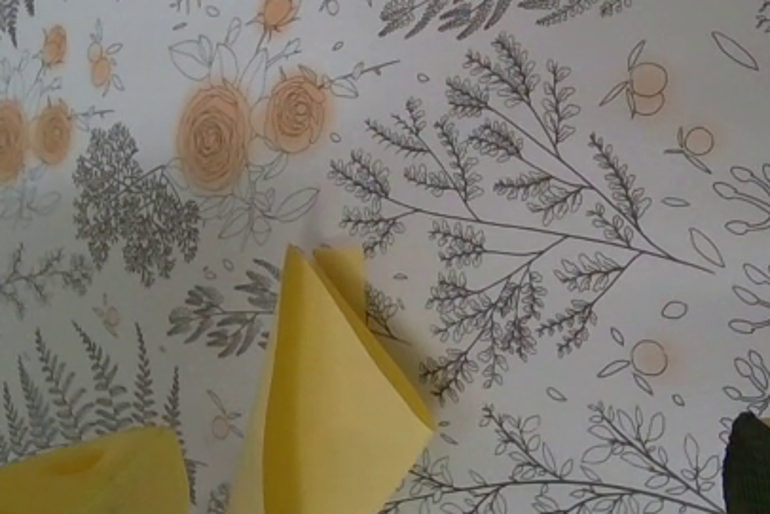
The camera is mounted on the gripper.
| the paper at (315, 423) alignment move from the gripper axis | 4 cm to the left and 9 cm down |
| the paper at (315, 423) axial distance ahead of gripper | 10 cm |
